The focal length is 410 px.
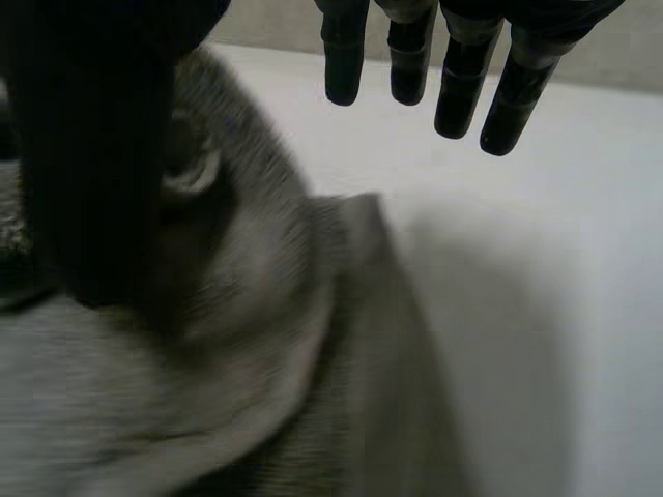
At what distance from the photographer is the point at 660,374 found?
6.13 inches

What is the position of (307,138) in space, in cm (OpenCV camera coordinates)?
(-2.0, -10.2, 38.8)

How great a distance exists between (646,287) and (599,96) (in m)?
0.390

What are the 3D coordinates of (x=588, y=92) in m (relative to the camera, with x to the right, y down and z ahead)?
(0.318, -0.186, 0.492)

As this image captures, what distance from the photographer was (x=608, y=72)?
506mm

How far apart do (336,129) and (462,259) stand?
232 millimetres

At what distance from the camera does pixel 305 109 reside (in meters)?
0.461

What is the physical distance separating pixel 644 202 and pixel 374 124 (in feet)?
0.772

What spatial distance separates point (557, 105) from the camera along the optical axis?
452 millimetres

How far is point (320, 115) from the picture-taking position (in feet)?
1.446

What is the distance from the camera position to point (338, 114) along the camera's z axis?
0.440m

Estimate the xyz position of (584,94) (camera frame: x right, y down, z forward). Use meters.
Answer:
(0.307, -0.180, 0.482)

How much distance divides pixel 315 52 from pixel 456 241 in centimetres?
60.6

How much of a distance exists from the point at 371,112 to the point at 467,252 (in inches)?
10.58

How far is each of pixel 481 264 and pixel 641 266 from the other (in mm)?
75

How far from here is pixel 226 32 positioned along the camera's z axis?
812 millimetres

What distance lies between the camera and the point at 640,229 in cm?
21.7

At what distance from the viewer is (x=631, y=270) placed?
19.4cm
